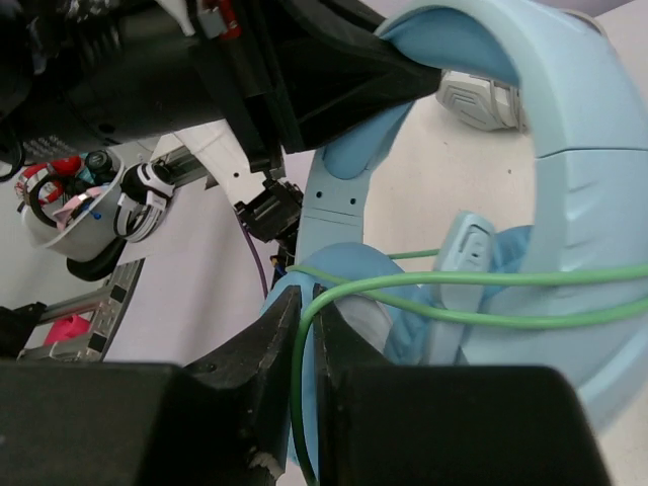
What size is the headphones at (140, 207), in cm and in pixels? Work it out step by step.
Real size ≈ 19.1 cm
Edge pixels: (130, 240), (155, 164)
Size in the image = √((155 - 130)² + (240 - 164)²) = 80 px
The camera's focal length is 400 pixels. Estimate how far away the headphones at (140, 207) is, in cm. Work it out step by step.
Depth = focal length · real size / size in the image = 400 · 19.1 / 80 = 95.5 cm
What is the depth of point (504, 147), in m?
0.53
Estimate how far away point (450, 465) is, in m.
0.03
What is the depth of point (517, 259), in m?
0.14
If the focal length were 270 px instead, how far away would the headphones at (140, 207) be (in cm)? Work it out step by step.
Depth = focal length · real size / size in the image = 270 · 19.1 / 80 = 64.5 cm
